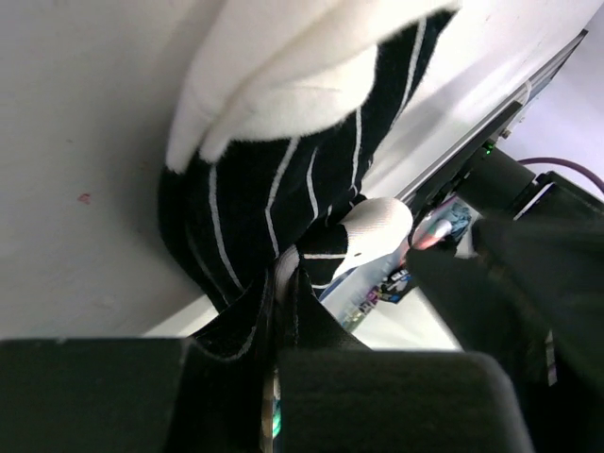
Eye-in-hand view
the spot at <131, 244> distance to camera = 8.5 cm
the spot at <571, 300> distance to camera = 11.8 cm
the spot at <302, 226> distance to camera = 12.5 cm
